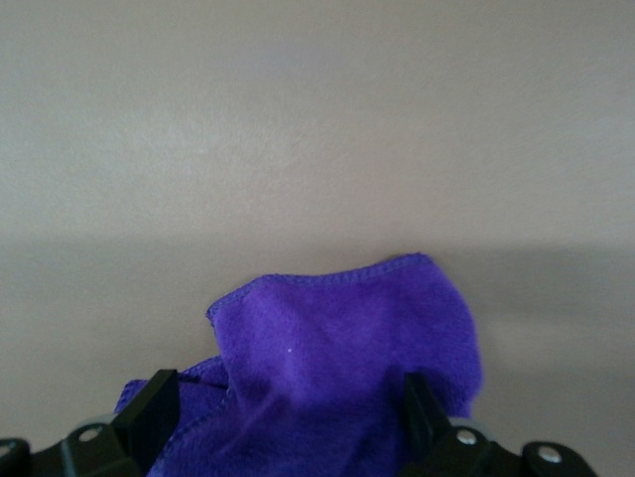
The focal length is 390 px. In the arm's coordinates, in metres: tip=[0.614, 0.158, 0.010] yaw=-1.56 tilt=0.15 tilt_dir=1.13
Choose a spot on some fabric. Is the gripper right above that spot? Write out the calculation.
Fabric: at (348, 343)
Spot straight below the gripper: (294, 380)
Gap right in the picture ≈ 0.024 m
Gap up in the picture ≈ 0.020 m
Picture right, in the arm's axes = (cos(yaw), sin(yaw)) = (cos(-1.56), sin(-1.56)) = (0.011, -1.000)
Picture up, in the arm's axes = (-sin(yaw), cos(yaw)) = (1.000, 0.011)
Move = gap right × picture right + gap up × picture up = 0.024 × (0.011, -1.000) + 0.020 × (1.000, 0.011) = (0.020, -0.024) m
Target = tip + move = (0.614, 0.158) + (0.020, -0.024) = (0.634, 0.134) m
Distance to move = √(0.020² + (-0.024)²) = 0.031 m
Lined up (within 0.02 m)? 0.031 ≥ 0.02, so no
